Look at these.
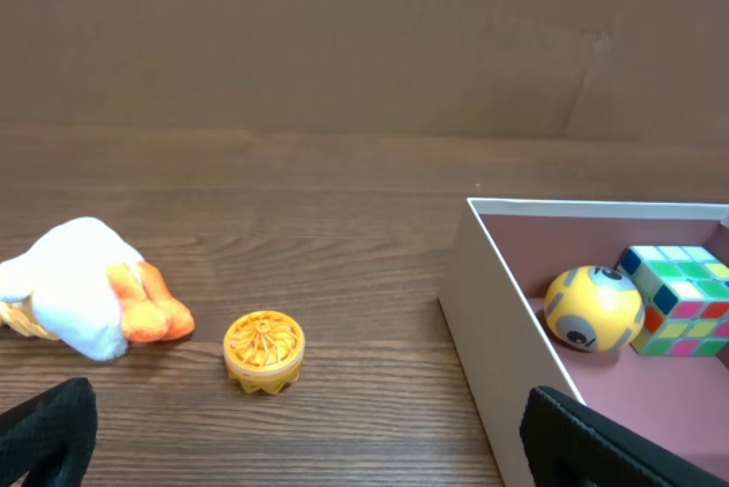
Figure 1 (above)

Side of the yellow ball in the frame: right.
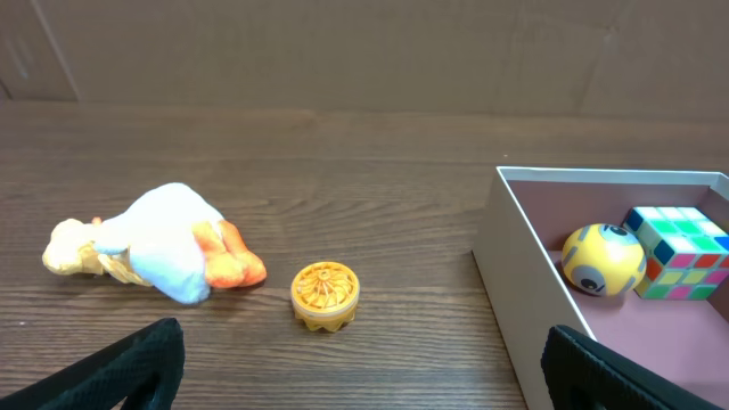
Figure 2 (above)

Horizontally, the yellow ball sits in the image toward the right.
